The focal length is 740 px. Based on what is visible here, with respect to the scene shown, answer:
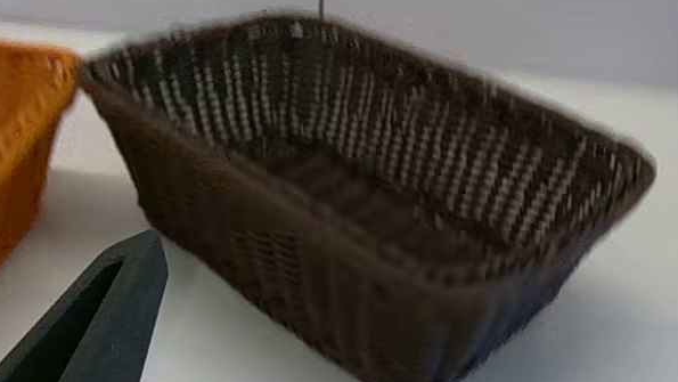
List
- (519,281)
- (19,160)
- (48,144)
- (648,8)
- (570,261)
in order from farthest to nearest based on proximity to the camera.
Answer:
(648,8)
(48,144)
(19,160)
(570,261)
(519,281)

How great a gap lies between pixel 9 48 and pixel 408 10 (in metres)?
0.385

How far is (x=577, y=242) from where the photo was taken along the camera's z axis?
1.054ft

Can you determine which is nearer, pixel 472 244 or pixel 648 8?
pixel 472 244

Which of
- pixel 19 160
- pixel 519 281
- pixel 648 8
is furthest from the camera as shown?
pixel 648 8

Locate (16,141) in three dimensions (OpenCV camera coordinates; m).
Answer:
(-0.169, -0.024, 0.402)

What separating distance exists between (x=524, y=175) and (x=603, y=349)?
0.115 meters

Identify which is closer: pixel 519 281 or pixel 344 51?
pixel 519 281

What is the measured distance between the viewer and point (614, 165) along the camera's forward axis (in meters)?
0.398

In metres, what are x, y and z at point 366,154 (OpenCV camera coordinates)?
(0.020, -0.025, 0.533)

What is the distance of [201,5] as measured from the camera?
2.529 feet

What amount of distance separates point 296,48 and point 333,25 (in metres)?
0.036

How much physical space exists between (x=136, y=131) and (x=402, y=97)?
0.185 meters

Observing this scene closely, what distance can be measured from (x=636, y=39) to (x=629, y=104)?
0.074 meters

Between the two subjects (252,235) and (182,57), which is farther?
(182,57)

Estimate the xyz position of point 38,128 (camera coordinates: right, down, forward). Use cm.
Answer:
(-16.4, -3.3, 41.7)

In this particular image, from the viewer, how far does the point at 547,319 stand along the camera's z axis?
1.354 feet

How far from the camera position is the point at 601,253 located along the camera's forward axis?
47.3 centimetres

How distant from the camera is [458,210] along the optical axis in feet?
1.581

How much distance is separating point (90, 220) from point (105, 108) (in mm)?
105

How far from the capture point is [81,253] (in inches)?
17.88

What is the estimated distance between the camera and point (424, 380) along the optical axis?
0.327 metres

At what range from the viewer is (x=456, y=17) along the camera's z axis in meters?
0.739
